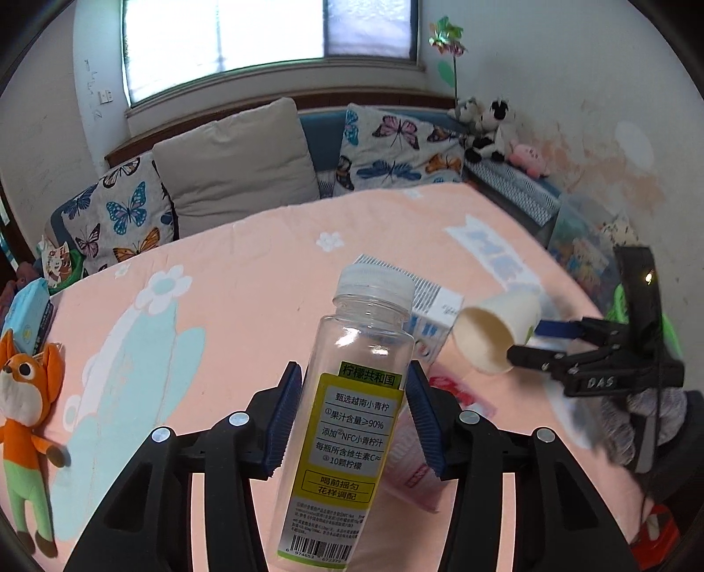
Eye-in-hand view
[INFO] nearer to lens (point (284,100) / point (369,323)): point (369,323)
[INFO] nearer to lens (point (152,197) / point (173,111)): point (152,197)
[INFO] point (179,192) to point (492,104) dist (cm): 145
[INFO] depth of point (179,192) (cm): 85
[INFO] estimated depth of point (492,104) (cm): 91
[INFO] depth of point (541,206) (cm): 84
